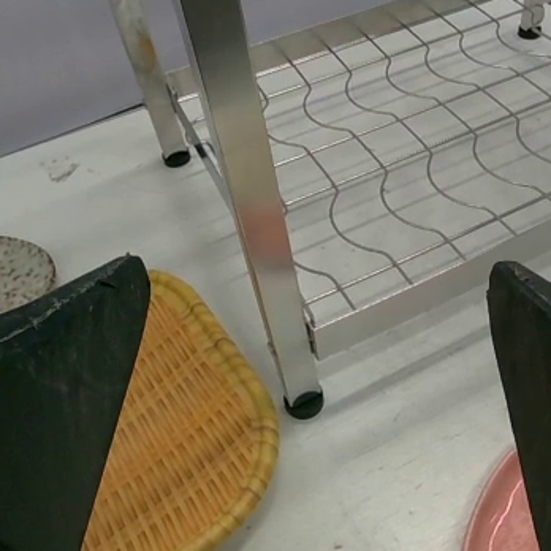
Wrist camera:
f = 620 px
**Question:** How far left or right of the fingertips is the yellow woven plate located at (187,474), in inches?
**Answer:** 2.9in to the left

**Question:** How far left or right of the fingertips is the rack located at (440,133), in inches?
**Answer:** 3.7in to the right

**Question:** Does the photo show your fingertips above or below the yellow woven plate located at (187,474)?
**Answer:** above

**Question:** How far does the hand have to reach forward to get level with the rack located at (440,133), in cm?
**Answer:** 30.7cm

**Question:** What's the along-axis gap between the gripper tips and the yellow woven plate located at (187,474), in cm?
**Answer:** 1.4cm

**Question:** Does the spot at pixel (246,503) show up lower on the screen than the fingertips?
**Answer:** yes

